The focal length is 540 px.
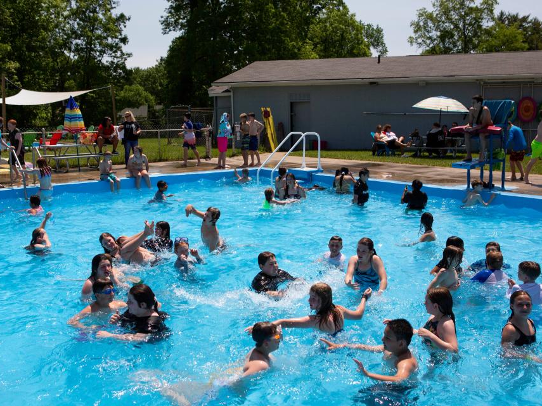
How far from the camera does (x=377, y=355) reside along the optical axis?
5.33 m

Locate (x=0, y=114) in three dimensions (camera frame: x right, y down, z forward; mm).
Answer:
(-17196, -5640, 34529)

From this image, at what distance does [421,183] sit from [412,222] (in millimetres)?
879

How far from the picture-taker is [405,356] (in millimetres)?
4619

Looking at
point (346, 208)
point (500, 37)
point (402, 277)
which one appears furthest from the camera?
point (500, 37)

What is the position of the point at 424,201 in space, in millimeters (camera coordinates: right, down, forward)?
(3416, -28, 11947)

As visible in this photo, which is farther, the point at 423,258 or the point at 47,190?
the point at 47,190

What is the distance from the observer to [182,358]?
567 centimetres

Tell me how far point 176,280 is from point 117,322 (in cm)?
208

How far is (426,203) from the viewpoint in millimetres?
12856

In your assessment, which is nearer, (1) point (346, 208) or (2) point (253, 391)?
(2) point (253, 391)

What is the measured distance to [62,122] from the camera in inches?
1533

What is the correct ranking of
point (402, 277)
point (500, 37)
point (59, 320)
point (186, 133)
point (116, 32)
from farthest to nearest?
point (500, 37)
point (116, 32)
point (186, 133)
point (402, 277)
point (59, 320)

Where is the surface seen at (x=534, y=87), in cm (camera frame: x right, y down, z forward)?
(1049, -462, 2132)

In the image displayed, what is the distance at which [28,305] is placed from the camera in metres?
7.34

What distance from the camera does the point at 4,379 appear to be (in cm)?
542

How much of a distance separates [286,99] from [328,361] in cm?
2223

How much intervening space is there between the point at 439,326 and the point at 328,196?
9482 mm

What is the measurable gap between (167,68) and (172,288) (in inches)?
1350

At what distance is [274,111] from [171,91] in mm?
16379

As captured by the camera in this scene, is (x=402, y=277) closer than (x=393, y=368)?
No

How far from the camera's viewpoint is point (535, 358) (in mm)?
5209

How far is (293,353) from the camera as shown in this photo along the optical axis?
5.53 metres
